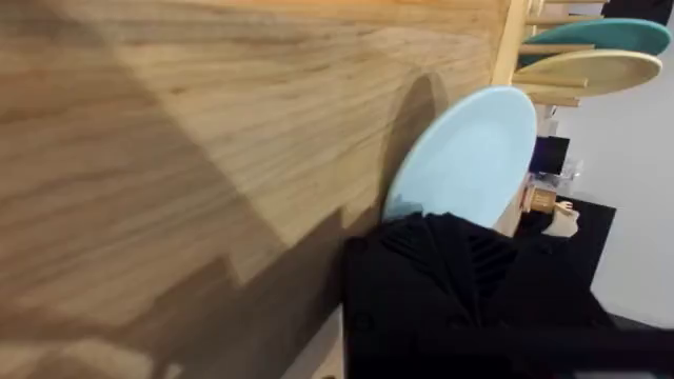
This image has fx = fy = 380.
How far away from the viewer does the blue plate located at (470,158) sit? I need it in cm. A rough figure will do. Around 20 centimetres.
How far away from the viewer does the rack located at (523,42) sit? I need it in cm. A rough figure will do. Around 34 centimetres.
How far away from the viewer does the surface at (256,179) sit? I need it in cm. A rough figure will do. Around 11 centimetres.
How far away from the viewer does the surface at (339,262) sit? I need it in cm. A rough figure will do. Around 16 centimetres.
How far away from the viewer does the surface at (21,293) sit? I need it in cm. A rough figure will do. Around 6 centimetres.
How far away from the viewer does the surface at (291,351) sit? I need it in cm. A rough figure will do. Around 14 centimetres.
